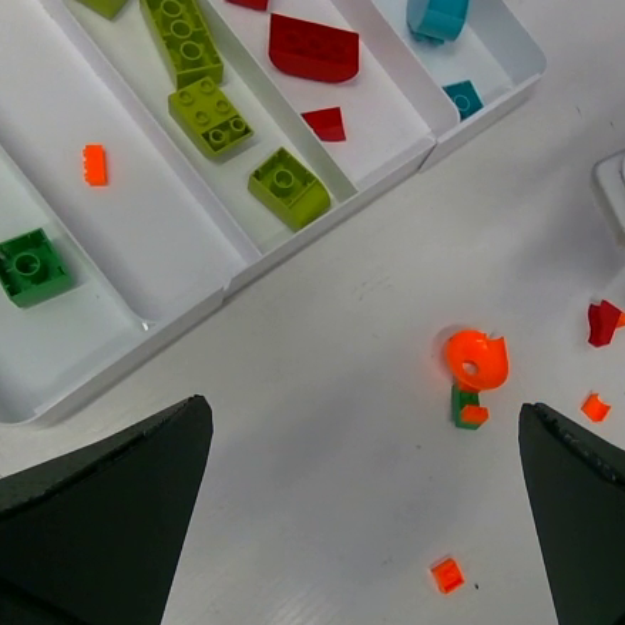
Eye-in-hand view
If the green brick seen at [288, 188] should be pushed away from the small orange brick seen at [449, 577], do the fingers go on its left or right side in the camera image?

right

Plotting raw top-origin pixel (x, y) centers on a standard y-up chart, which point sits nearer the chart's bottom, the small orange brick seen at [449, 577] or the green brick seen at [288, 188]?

the green brick

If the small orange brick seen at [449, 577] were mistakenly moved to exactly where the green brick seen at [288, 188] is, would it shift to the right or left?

left

